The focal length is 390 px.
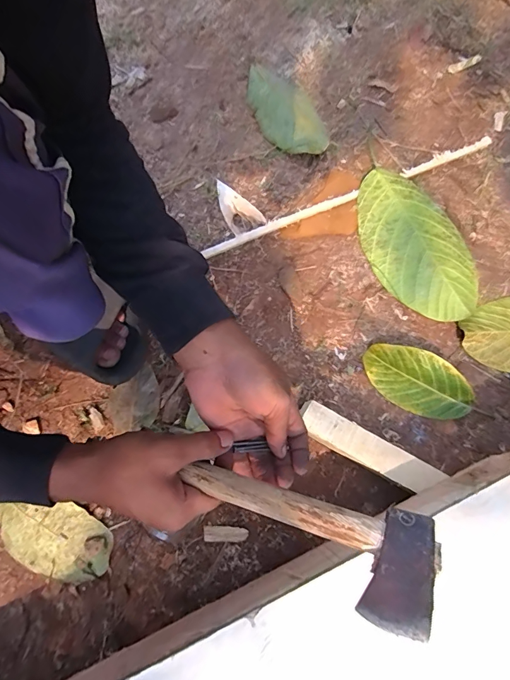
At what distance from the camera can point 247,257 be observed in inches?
22.24

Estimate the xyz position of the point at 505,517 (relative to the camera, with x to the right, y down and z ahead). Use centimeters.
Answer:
(23.7, 16.9, 37.8)

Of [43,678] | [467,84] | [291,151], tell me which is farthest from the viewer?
[467,84]

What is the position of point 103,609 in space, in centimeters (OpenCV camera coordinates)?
(-17.9, 32.0, 45.1)

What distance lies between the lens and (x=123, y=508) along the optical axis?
0.29m

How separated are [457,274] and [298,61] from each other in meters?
0.43

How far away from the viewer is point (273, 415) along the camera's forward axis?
0.33m

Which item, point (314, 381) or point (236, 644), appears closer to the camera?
point (236, 644)

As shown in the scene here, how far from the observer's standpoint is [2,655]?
43.5 cm

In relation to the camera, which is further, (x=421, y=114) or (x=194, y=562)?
(x=421, y=114)

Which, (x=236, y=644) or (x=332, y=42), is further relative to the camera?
(x=332, y=42)

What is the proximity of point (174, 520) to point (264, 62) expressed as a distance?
67.3 cm

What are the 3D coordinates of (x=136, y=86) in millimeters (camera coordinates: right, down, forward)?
(-188, -402, 626)

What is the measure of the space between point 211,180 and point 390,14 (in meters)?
0.43

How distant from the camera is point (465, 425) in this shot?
51.6 centimetres

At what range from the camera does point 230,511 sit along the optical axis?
1.601 ft

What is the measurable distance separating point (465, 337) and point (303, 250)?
247 mm

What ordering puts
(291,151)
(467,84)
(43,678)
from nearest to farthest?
(43,678) < (291,151) < (467,84)

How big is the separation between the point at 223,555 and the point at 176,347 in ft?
0.95

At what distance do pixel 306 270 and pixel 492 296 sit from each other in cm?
26.0

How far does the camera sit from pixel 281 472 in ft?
1.16

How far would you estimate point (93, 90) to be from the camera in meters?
0.31

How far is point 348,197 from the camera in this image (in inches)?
22.69
